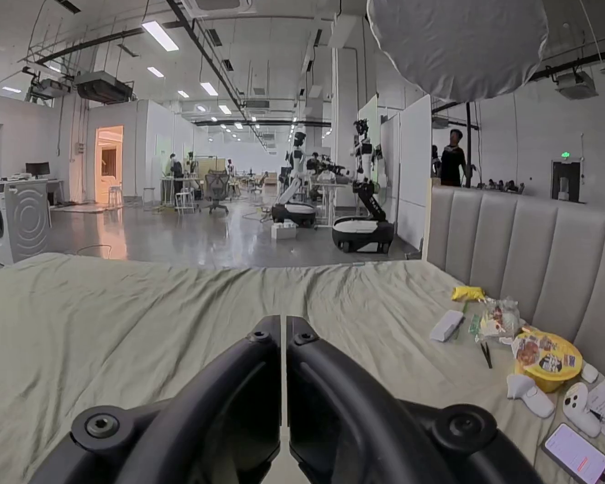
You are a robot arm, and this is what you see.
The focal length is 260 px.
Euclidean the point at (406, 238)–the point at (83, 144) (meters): 8.39
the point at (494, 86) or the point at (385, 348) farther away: point at (494, 86)
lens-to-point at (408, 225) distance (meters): 3.12
